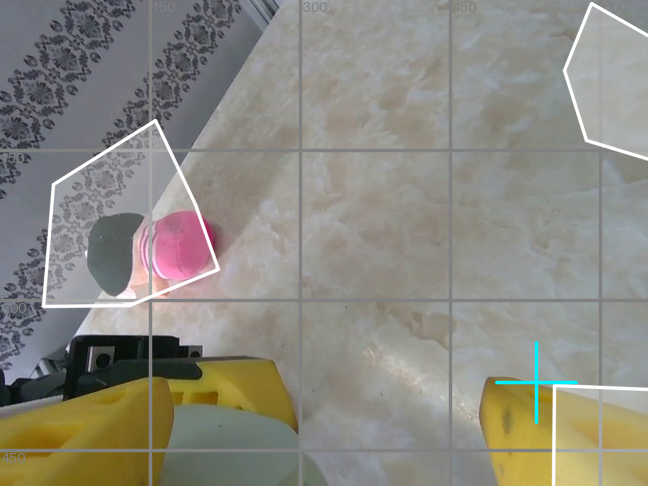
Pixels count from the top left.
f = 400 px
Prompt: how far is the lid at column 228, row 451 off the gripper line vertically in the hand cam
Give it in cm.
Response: Down 1.6 cm.

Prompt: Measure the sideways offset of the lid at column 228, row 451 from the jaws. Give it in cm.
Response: Left 2.5 cm.

